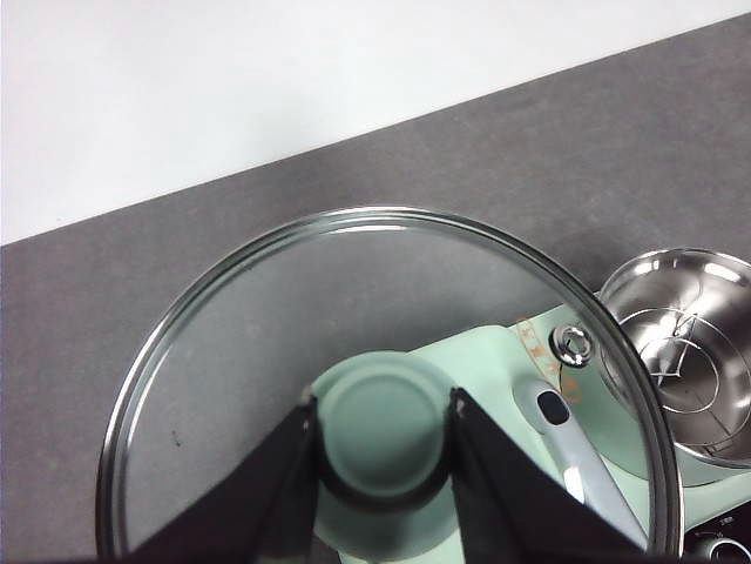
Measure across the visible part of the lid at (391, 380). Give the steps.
Physical size ≈ 14.6 cm
Endpoints: (125, 382), (647, 379)
Size in the image = √((647 - 125)² + (382 - 379)²) = 522 px
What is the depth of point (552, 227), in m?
0.583
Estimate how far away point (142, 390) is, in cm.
15.1
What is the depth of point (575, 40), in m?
0.665
